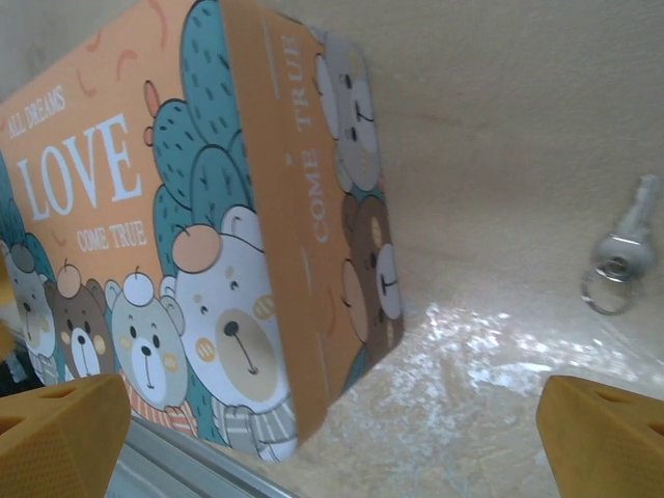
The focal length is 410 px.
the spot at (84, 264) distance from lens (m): 0.15
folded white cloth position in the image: No folded white cloth in this image
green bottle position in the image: Not in this picture
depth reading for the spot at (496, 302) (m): 0.14
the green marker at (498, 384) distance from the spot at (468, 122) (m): Can't see any green marker
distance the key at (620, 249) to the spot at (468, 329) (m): 0.06
